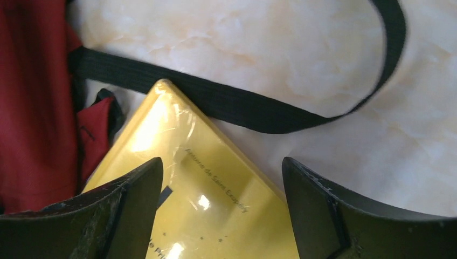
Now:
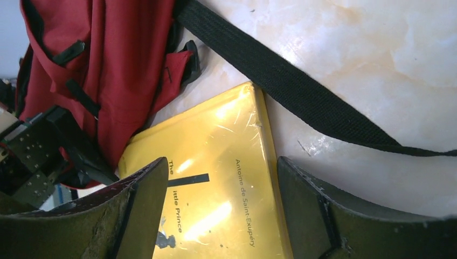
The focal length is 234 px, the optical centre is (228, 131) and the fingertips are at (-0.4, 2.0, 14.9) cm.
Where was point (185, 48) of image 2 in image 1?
[98, 99]
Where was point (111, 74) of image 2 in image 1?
[11, 160]
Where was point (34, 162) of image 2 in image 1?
out of view
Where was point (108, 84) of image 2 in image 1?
[8, 174]
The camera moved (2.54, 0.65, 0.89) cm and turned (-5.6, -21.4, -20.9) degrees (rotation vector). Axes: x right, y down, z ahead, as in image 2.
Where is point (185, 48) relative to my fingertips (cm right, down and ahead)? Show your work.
In image 1: (98, 99)
Lens distortion: small
Without the rotation = (98, 99) rotated by (5.6, 21.4, 20.9) degrees = (215, 55)
Shift in x = 215 - 185 = 30 px
Pixels from centre = 215 - 228 = -13 px
Depth = (focal length * move right - pixels from centre * move ahead) / shift = (234 * 2.54 - (-13) * 0.89) / 30 = (594.36 - (-11.57)) / 30 = 605.93 / 30 = 20.2 cm
Right of the camera = (x - centre x) * depth / focal length = (185 - 228) * 20.2 / 234 = -3.7 cm
Down from the camera = (y - centre y) * depth / focal length = (48 - 131) * 20.2 / 234 = -7.2 cm
From the fingertips = (right, down, depth) - fingertips = (-3.7, -7.2, 20.2) - (-0.4, 2.0, 14.9) = (-3.3, -9.2, 5.3) cm
Is that point where the fingertips would close? no
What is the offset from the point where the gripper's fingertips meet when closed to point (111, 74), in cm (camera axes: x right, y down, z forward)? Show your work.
In image 1: (11, 160)
Lens distortion: small
Without the rotation = (11, 160) rotated by (5.6, 21.4, 20.9) degrees = (141, 85)
Shift in x = 141 - 111 = 30 px
Pixels from centre = 141 - 228 = -87 px
Depth = (focal length * move right - pixels from centre * move ahead) / shift = (234 * 2.54 - (-87) * 0.89) / 30 = (594.36 - (-77.43)) / 30 = 671.79 / 30 = 22.4 cm
Right of the camera: about -11.4 cm
Down from the camera: about -5.5 cm
From the fingertips = (right, down, depth) - fingertips = (-11.4, -5.5, 22.4) - (-0.4, 2.0, 14.9) = (-11.0, -7.5, 7.5) cm
Is that point where the fingertips would close? no
